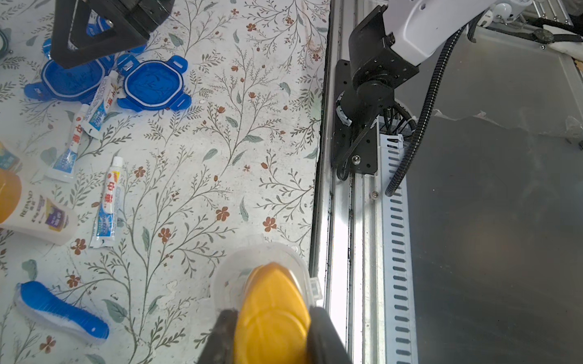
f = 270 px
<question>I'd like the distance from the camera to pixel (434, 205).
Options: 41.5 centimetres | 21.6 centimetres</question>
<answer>41.5 centimetres</answer>
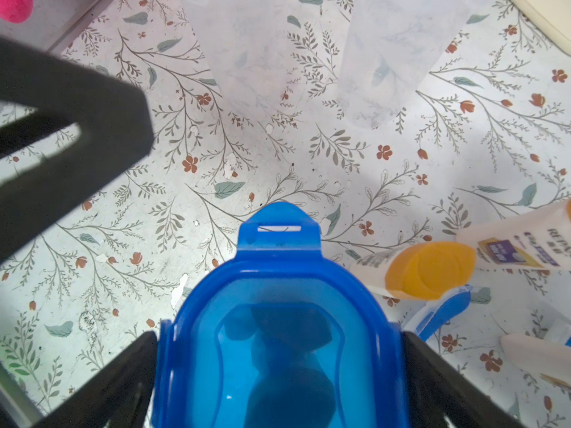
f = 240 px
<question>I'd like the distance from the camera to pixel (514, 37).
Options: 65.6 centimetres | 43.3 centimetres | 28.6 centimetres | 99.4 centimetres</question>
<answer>28.6 centimetres</answer>
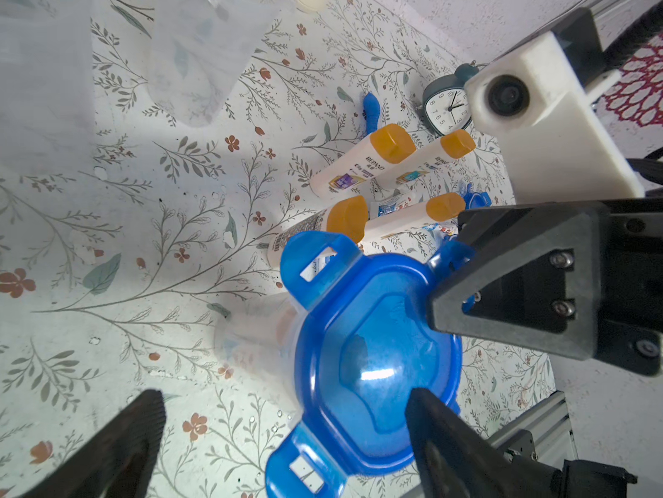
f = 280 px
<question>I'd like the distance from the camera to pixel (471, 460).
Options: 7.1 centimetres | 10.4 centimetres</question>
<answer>7.1 centimetres</answer>
